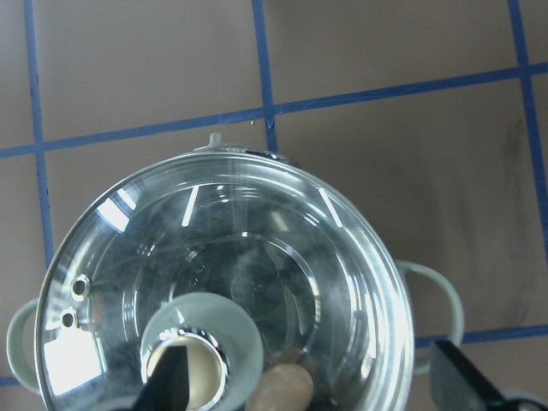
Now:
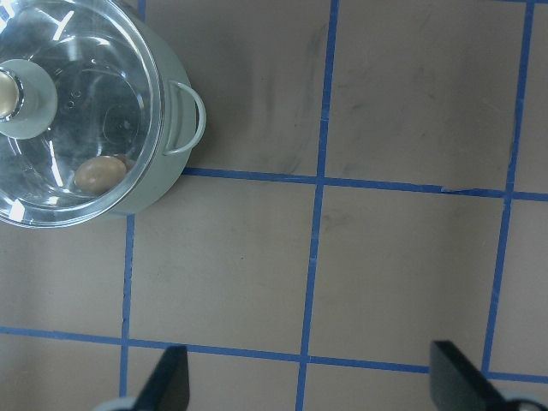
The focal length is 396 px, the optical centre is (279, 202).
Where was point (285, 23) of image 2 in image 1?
[467, 129]
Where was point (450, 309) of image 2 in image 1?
out of view
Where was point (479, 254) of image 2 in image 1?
out of view
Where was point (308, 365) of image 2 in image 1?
out of view
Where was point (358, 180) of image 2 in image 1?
out of view
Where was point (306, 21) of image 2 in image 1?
[495, 121]
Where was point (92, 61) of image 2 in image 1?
[239, 234]
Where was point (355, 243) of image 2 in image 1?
out of view
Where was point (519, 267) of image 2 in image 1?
out of view
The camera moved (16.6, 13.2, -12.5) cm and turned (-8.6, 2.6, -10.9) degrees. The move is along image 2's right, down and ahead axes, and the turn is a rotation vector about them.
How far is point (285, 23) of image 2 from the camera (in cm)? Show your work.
Match in image 1: (467, 129)
Lens distortion: small
With the camera's turn undone = (467, 129) rotated by (8.6, -2.6, 10.9) degrees = (467, 104)
Disparity in x = 467 - 285 = 182 px
Pixels from centre = 467 - 279 = 188 px
Depth = (focal length · move right - pixels from centre · move ahead) / disparity = (396 · 16.6 - 188 · (-12.5)) / 182 = (6573.6 - (-2350)) / 182 = 8923.6 / 182 = 49.0 cm
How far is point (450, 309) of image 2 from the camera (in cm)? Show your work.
Match in image 1: out of view, so can't triangulate
Depth by eye ≈ 51.4 cm
